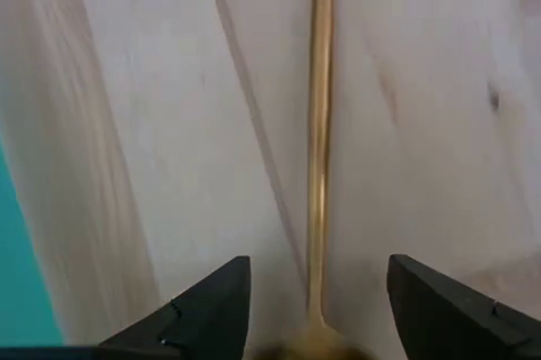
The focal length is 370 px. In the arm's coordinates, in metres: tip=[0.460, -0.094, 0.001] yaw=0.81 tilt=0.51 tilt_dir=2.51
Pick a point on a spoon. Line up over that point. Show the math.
Spoon: pixel (319, 171)
Spot straight below the gripper: (325, 272)
Gap right in the picture ~ -0.002 m
Gap up in the picture ~ 0.033 m
Picture right, in the arm's axes = (cos(yaw), sin(yaw)) = (cos(0.81), sin(0.81)) = (0.689, 0.724)
Picture up, in the arm's axes = (-sin(yaw), cos(yaw)) = (-0.724, 0.689)
Move = gap right * picture right + gap up * picture up = -0.002 * (0.689, 0.724) + 0.033 * (-0.724, 0.689) = (-0.025, 0.021) m
Target = tip + move = (0.460, -0.094) + (-0.025, 0.021) = (0.435, -0.073) m
Length of the move = sqrt((-0.025)**2 + 0.021**2) = 0.033 m
Already lined up (within 0.02 m)? 0.033 >= 0.02, so no
